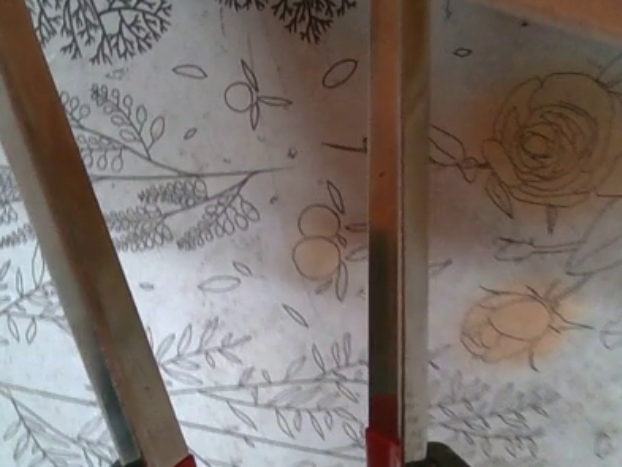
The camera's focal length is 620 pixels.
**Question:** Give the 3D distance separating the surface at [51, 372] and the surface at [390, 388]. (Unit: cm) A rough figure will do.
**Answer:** I'd say 9 centimeters.

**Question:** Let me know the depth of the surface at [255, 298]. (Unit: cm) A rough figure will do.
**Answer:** Its depth is about 13 centimeters.

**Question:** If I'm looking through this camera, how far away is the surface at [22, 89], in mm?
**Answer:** Roughly 74 millimeters from the viewpoint.

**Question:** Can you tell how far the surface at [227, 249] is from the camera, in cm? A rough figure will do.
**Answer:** It's 13 centimeters away.

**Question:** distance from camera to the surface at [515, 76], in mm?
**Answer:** I'd estimate 121 millimeters.

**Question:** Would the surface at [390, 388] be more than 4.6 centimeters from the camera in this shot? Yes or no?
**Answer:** yes

